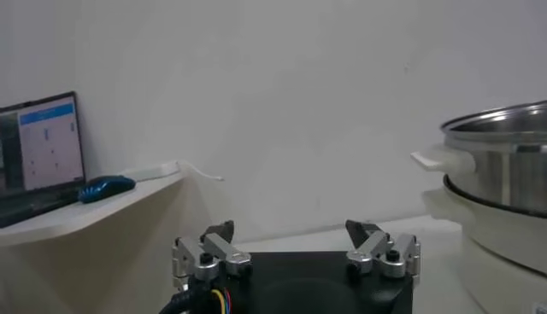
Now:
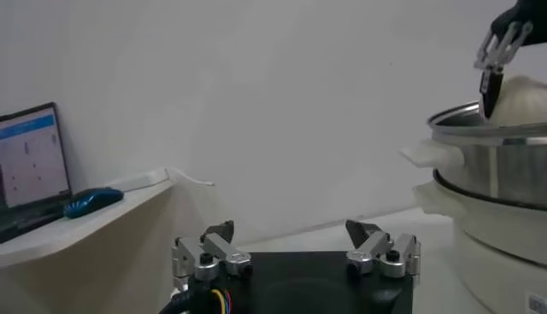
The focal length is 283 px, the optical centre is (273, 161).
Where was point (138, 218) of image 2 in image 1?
[148, 208]
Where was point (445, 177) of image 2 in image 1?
[455, 183]
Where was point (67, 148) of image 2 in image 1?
[84, 136]
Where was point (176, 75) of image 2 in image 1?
[192, 70]
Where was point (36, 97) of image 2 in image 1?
[58, 85]
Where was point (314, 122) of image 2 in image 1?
[327, 123]
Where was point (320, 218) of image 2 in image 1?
[327, 219]
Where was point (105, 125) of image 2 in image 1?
[121, 115]
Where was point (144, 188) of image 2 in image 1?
[156, 179]
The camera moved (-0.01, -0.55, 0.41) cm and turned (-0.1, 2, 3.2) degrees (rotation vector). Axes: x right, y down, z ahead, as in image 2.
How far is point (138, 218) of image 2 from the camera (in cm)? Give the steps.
Match in image 1: (148, 208)
Lens distortion: small
With the camera's turn undone = (148, 208) rotated by (0.1, -2, -3.2) degrees = (139, 216)
Shift in y = 216 - 218 = -2 px, too small to triangulate
Estimated depth ≈ 71.5 cm
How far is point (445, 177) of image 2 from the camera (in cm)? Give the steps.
Match in image 1: (455, 183)
Lens distortion: small
With the camera's turn undone = (455, 183) rotated by (0.1, -2, -3.2) degrees = (442, 172)
Shift in y = 172 - 177 = -5 px, too small to triangulate
Estimated depth ≈ 31.3 cm
